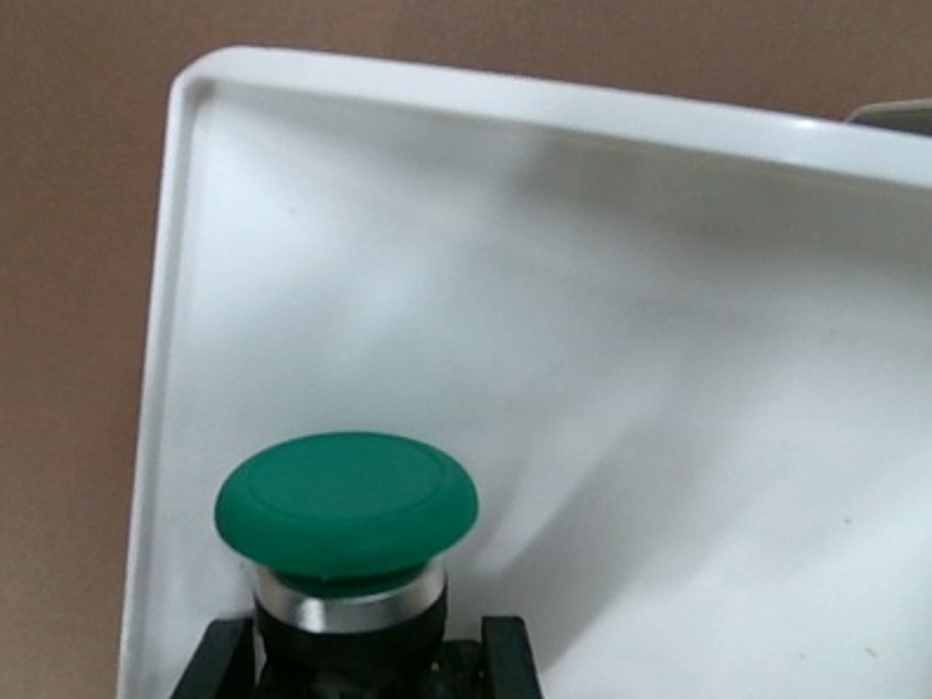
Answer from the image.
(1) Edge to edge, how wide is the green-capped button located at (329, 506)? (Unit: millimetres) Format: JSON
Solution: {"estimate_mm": 37}
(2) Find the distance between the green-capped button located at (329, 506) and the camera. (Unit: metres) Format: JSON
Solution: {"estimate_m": 0.13}
